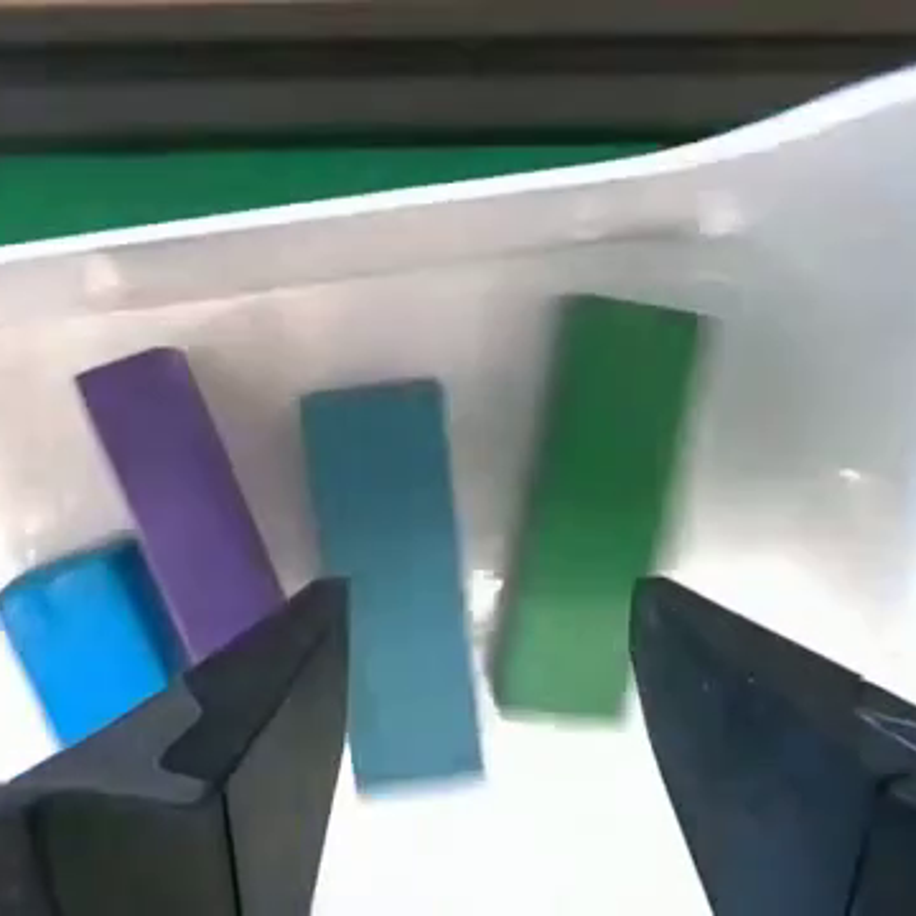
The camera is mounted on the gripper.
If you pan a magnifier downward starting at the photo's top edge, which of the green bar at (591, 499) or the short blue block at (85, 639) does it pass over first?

the green bar

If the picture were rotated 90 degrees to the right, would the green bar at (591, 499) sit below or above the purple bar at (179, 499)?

below

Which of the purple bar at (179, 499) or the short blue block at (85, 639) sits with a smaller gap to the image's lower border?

the short blue block

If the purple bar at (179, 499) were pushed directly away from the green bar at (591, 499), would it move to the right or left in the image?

left

